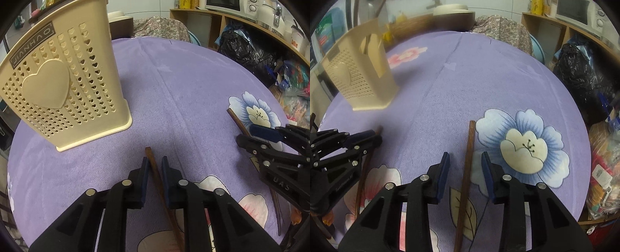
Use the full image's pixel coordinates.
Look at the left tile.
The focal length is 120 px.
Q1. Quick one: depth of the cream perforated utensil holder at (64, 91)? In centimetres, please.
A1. Its depth is about 7.6 centimetres.

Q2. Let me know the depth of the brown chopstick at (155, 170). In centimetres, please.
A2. The camera is 12.2 centimetres from the brown chopstick at (155, 170).

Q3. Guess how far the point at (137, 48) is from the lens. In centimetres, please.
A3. 32.0 centimetres from the camera.

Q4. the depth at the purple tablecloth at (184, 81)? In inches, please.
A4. Maybe 8.2 inches.

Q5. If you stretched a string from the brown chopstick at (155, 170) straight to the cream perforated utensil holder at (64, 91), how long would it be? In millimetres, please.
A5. It's about 119 millimetres.

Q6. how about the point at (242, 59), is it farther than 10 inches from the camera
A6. Yep

